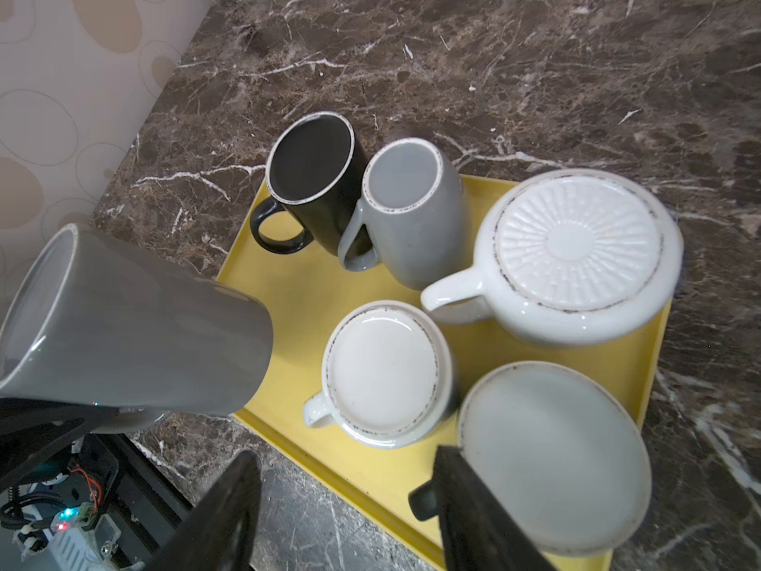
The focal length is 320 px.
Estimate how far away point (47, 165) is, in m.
0.534
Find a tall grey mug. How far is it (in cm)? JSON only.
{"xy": [413, 209], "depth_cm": 19.0}
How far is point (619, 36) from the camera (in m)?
0.286
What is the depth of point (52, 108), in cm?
52.3
